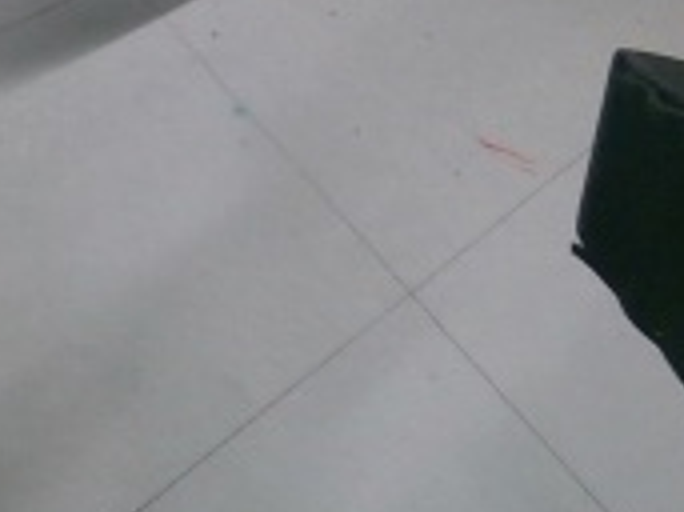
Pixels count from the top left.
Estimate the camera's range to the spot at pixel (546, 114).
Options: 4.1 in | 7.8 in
7.8 in
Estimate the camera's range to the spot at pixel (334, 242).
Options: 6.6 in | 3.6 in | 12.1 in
6.6 in
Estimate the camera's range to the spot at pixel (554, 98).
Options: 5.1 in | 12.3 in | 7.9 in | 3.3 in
7.9 in
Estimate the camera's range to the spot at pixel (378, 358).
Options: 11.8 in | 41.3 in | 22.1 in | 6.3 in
6.3 in
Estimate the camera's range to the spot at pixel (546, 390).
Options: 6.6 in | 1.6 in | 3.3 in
6.6 in
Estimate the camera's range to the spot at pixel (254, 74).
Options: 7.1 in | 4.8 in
7.1 in
